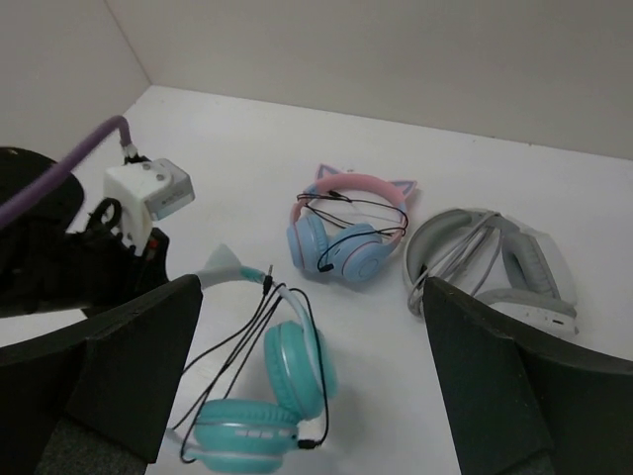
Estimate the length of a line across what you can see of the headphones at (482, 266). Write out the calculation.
Actual span ≈ 20.0 cm
Endpoints: (405, 255), (571, 280)
Span in pixels = √((571 − 405)² + (280 − 255)²) = 168 px
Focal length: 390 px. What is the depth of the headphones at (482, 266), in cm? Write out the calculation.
Distance = focal length × actual span ÷ span in pixels = 390 × 20.0 ÷ 168 = 46.4 cm
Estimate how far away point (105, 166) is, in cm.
79.0
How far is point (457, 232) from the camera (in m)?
0.578
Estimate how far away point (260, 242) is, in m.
0.631
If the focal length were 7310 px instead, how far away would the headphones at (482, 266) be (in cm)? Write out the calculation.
Distance = focal length × actual span ÷ span in pixels = 7310 × 20.0 ÷ 168 = 870.2 cm
